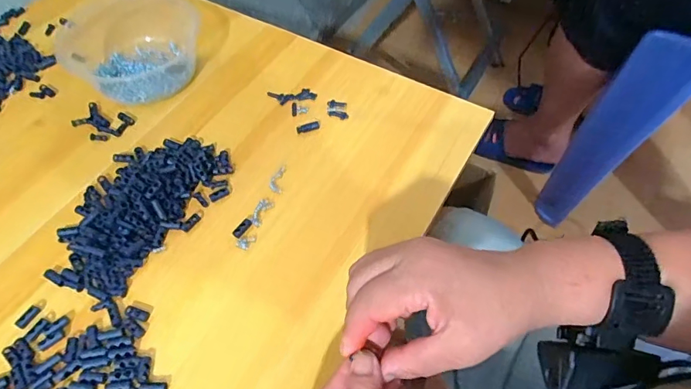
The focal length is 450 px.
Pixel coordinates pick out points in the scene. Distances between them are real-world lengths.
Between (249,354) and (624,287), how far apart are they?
254mm

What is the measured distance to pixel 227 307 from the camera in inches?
14.08

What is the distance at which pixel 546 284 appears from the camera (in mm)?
259

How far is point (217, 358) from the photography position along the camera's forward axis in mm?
339

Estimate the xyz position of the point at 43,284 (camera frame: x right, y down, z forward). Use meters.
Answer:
(-0.242, 0.072, 0.360)

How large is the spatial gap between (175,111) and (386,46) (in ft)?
3.06

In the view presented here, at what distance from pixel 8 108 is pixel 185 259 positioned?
27.1cm

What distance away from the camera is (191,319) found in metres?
0.35

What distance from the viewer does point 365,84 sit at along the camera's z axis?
48.4 centimetres

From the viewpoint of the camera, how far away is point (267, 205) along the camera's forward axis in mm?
405

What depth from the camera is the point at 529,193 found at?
0.98m

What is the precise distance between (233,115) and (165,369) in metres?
0.25

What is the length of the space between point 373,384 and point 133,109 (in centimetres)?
36.7

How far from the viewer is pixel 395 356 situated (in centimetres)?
27.2

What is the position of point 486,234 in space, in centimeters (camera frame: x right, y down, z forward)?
(14.0, 4.0, 45.2)

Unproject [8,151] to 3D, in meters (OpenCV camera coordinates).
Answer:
(-0.327, -0.042, 0.437)

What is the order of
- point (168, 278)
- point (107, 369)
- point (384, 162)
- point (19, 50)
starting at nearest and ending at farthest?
point (107, 369)
point (168, 278)
point (384, 162)
point (19, 50)

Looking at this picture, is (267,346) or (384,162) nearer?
(267,346)

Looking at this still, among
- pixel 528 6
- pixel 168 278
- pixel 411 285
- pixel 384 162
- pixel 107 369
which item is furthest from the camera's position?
pixel 528 6

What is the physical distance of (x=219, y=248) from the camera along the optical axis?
15.04 inches

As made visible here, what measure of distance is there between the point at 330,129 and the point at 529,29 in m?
0.90

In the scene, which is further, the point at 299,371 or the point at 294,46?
the point at 294,46

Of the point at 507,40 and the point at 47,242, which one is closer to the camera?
the point at 47,242
